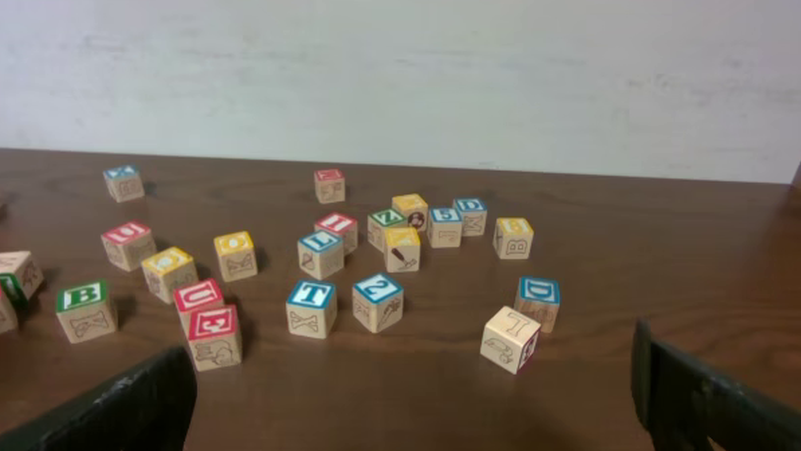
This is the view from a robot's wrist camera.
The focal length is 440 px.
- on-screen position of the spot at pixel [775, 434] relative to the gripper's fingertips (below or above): Below.
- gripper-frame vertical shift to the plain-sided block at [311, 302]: Down: 11 cm.
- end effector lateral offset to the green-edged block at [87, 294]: Left: 24 cm.
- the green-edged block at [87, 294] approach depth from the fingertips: 19 cm.
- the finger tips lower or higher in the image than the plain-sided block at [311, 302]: Lower.
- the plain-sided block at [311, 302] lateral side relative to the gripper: Left.
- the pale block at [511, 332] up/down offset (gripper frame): Down: 12 cm.
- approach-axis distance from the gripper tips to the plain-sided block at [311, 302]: 20 cm.
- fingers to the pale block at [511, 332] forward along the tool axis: 18 cm.
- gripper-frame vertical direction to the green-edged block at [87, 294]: Down.
